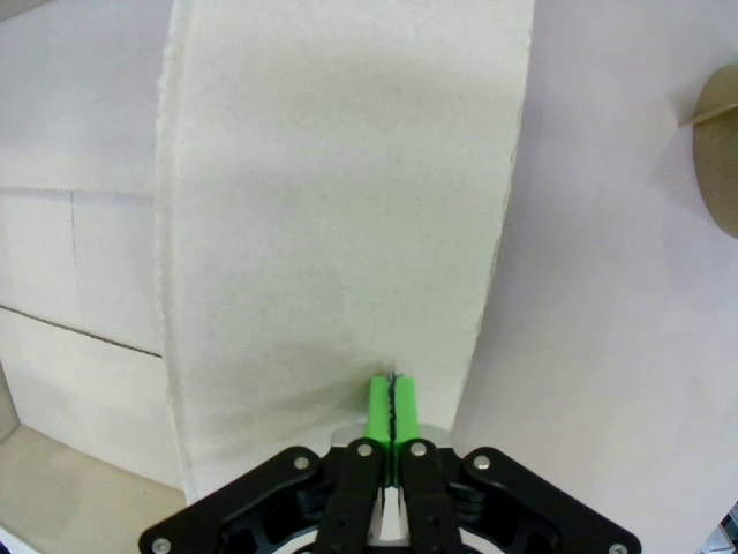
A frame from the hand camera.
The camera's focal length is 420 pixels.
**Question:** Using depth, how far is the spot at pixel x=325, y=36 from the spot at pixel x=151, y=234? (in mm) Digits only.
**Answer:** 154

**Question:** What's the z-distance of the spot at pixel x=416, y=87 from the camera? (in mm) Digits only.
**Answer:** 108

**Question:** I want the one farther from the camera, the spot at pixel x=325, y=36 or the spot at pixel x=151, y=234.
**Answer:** spot at pixel x=151, y=234

